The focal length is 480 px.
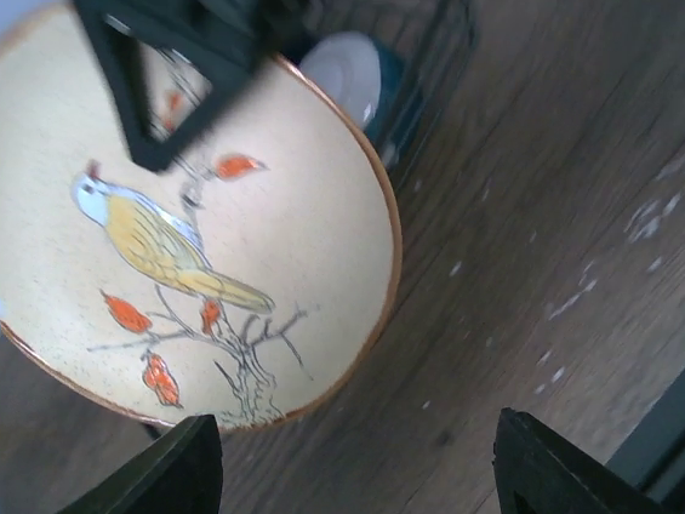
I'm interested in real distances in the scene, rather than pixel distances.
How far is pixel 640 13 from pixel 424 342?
0.281m

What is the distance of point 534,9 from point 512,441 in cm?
38.5

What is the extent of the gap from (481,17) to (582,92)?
0.367ft

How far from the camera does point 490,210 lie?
0.360 metres

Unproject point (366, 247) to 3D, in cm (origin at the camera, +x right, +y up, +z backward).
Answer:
(1.1, 0.4, -20.5)

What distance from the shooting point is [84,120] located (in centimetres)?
19.8

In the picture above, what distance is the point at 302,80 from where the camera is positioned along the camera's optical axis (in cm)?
18.0

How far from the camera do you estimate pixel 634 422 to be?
0.945ft

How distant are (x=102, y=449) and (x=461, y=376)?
0.446m

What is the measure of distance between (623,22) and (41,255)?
0.394m

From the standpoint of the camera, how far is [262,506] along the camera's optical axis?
1.391ft

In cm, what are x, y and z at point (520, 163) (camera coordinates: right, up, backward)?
(13.4, 7.1, -35.5)

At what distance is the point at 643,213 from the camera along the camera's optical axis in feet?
1.002

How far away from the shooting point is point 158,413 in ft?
0.806

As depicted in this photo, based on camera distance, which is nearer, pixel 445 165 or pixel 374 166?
pixel 374 166

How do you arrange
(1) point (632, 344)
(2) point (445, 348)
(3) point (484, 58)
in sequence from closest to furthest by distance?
(1) point (632, 344) → (2) point (445, 348) → (3) point (484, 58)

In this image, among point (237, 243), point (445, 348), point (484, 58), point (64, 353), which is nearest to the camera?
point (237, 243)

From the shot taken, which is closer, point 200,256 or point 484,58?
point 200,256

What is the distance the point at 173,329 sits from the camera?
0.237 meters

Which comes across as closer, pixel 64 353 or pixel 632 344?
pixel 64 353

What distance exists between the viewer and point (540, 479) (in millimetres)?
70

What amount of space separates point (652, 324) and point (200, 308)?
0.273 metres

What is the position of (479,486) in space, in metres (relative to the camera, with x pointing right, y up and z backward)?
(0.098, -0.164, -0.330)
